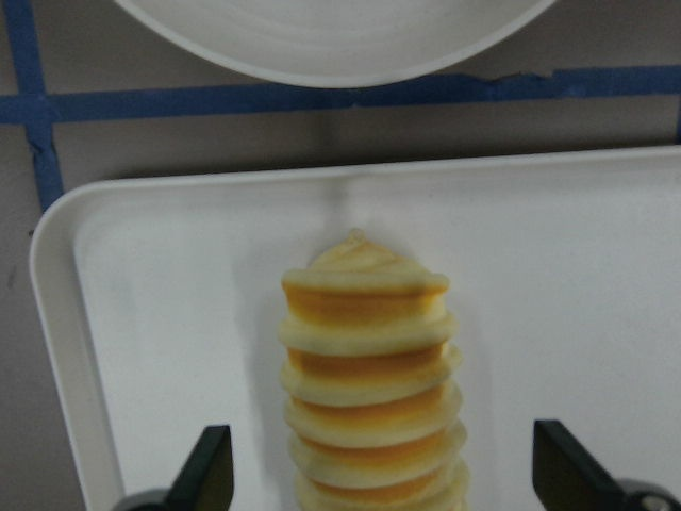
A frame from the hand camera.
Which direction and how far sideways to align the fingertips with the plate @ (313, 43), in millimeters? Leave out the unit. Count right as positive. -21
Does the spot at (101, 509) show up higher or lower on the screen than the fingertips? lower
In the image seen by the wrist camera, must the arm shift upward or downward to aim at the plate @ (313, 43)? up
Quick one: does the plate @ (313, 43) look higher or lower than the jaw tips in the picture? higher
